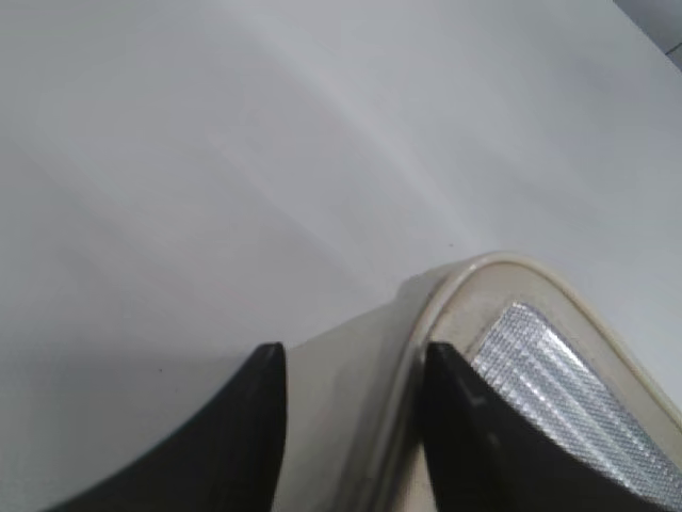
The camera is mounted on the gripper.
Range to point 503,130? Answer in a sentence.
The z-distance from the camera to point 503,130 is 38.7 centimetres.
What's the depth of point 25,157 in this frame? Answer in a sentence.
The depth of point 25,157 is 23.8 centimetres.
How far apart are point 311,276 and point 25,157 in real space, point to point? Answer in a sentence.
The Euclidean distance from point 311,276 to point 25,157 measures 14.5 centimetres.
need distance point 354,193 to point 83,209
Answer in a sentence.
The segment joining point 354,193 and point 83,209 has a length of 14.4 centimetres.
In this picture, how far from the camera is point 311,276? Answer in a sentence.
The depth of point 311,276 is 27.9 centimetres.
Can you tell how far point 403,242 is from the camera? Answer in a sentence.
Point 403,242 appears at a camera distance of 31.3 centimetres.
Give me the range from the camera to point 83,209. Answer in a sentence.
Seen from the camera, point 83,209 lies at a depth of 24.1 centimetres.
